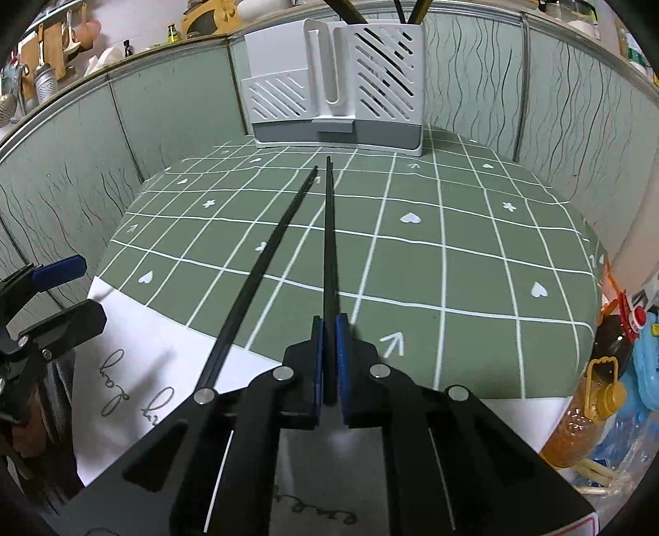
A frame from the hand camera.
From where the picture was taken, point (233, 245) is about 184 millimeters away.
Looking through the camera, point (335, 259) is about 162 millimeters away.
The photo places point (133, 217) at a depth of 251 millimeters.
